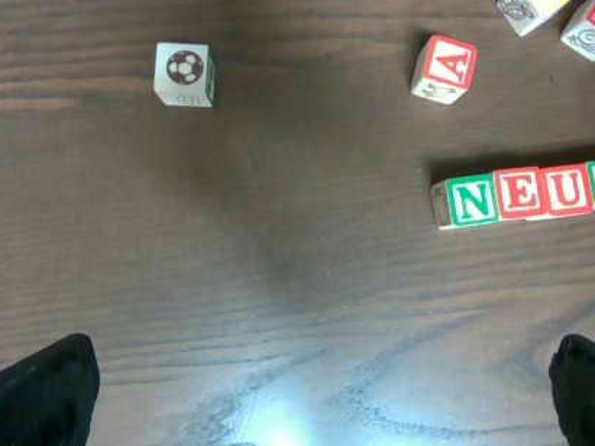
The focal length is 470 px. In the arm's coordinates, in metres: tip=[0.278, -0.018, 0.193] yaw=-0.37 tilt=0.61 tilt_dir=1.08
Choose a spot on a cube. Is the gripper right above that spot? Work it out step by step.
Cube: at (183, 80)
Going straight down, the gripper lands at: (291, 298)
Offset right in the picture ≈ -0.067 m
Offset up in the picture ≈ 0.128 m
Picture right, in the arm's axes = (cos(yaw), sin(yaw)) = (cos(-0.37), sin(-0.37)) = (0.932, -0.362)
Picture up, in the arm's axes = (-sin(yaw), cos(yaw)) = (0.362, 0.932)
Move = offset right × picture right + offset up × picture up = -0.067 × (0.932, -0.362) + 0.128 × (0.362, 0.932) = (-0.016, 0.144) m
Target = tip + move = (0.278, -0.018) + (-0.016, 0.144) = (0.262, 0.126) m
Distance to move = √((-0.016)² + 0.144²) = 0.145 m
Lined up (within 0.02 m)? 0.145 ≥ 0.02, so no
